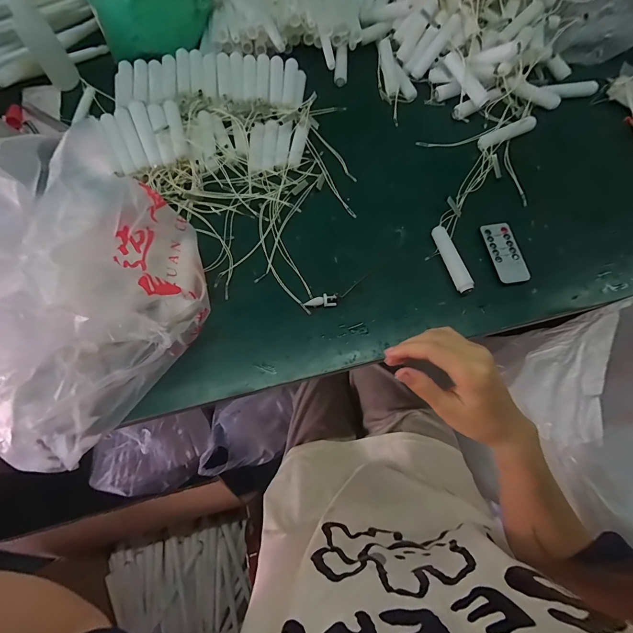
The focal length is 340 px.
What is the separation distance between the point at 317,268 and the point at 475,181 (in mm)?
257

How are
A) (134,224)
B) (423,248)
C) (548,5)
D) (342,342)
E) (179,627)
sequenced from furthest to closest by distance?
1. (179,627)
2. (548,5)
3. (423,248)
4. (342,342)
5. (134,224)

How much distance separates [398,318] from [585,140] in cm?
42.2

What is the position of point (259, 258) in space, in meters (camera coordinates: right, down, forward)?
(-0.071, -0.072, 0.422)

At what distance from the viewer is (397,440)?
0.570m

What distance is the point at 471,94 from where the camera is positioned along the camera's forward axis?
49.6cm

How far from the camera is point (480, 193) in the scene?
46.3 centimetres

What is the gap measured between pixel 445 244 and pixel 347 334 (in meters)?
0.169

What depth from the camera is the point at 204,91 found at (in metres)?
0.493

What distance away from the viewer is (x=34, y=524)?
1.074 m

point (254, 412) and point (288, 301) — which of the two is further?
point (254, 412)

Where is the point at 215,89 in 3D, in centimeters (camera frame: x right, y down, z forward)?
(-14.7, -33.0, 49.5)

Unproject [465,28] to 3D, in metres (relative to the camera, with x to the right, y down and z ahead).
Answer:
(0.225, -0.434, 0.512)

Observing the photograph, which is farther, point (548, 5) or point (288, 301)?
point (548, 5)

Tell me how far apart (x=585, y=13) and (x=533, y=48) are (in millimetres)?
147

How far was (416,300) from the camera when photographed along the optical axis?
0.407m

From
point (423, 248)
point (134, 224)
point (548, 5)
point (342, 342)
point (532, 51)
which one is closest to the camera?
point (134, 224)

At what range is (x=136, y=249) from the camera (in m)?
0.312

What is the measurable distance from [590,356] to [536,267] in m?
0.119

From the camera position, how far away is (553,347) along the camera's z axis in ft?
1.532

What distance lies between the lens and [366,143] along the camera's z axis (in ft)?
1.625

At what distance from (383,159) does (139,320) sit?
1.259 feet

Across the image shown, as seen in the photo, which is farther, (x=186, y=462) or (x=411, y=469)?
(x=186, y=462)
